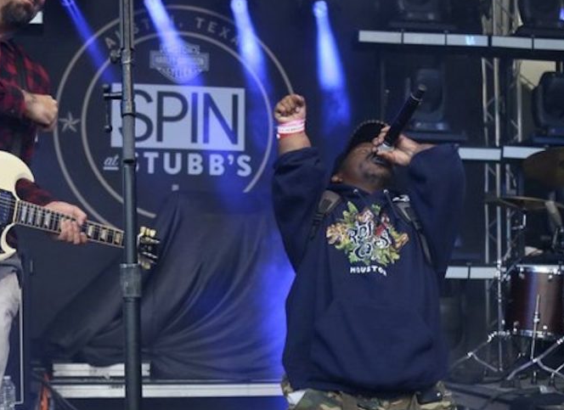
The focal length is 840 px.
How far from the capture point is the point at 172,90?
7.38 m

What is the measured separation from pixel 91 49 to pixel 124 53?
581 centimetres

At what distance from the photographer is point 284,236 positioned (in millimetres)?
2833

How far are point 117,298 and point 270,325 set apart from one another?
1.06m

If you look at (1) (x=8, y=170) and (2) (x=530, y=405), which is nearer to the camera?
(1) (x=8, y=170)

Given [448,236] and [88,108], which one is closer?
[448,236]

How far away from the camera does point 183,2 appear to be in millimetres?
7670

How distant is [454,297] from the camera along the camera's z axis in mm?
6832

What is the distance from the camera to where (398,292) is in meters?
2.71

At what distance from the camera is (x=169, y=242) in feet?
19.1

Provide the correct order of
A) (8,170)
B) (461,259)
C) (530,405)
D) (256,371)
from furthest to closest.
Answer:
(461,259) > (256,371) > (530,405) > (8,170)

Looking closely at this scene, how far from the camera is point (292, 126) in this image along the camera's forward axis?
2729 millimetres

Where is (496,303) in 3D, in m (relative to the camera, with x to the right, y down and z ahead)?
(1.78, 0.83, 7.20)

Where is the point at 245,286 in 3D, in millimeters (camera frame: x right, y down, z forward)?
(-257, 567, 5847)

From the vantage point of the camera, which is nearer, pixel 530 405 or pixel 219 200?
pixel 530 405

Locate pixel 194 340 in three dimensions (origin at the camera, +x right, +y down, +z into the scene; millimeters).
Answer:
(-587, 918, 5638)

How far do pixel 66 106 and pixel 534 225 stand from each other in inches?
178

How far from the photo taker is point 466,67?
8300 mm

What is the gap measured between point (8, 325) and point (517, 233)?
533 centimetres

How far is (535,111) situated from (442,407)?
195 inches

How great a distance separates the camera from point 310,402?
104 inches

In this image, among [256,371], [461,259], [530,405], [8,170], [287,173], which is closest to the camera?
[8,170]

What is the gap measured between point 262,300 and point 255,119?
2268mm
